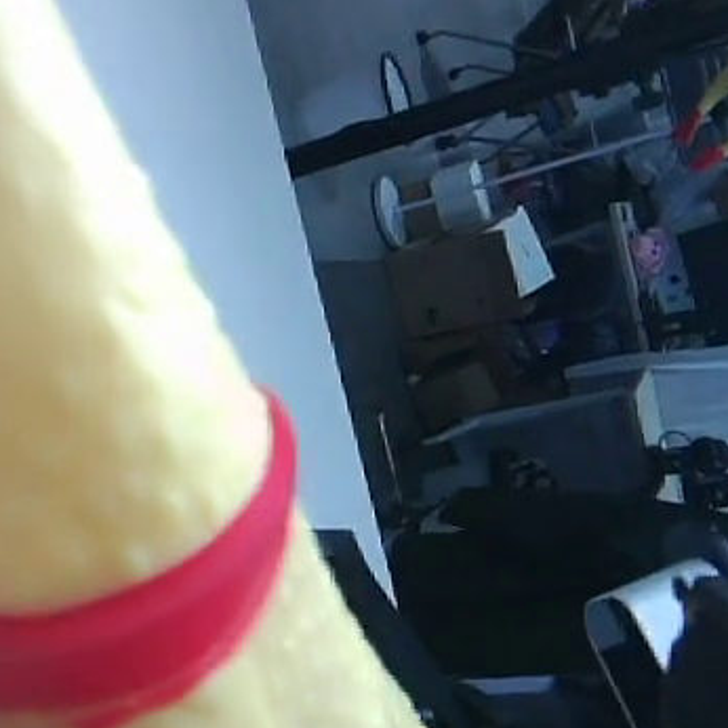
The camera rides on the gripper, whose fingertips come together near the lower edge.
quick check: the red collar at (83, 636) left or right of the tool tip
Hmm, left.
